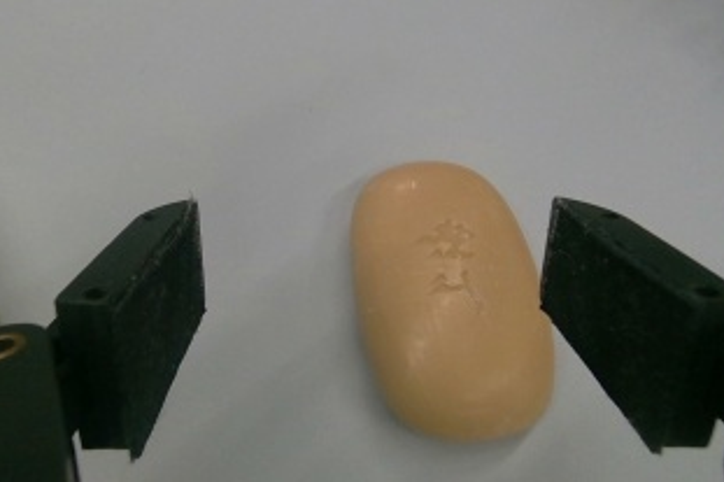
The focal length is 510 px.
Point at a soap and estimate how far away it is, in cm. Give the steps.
Position in the image: (455, 299)
Edges: (409, 164), (486, 438)
Span in the image = sqrt((486 - 409)**2 + (438 - 164)**2) = 285 px
Actual span ~ 8.8 cm
Depth = focal length * actual span / span in the image = 510 * 8.8 / 285 = 15.7 cm
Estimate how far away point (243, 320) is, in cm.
16.8
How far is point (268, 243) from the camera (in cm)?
18.4
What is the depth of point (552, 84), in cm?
22.7
